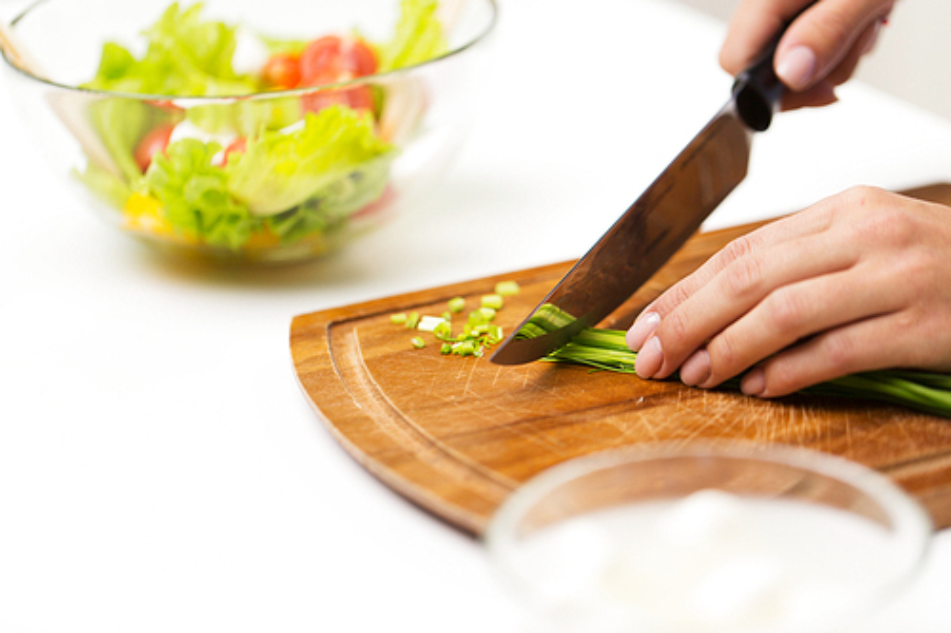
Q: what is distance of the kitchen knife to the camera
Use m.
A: 0.673 metres
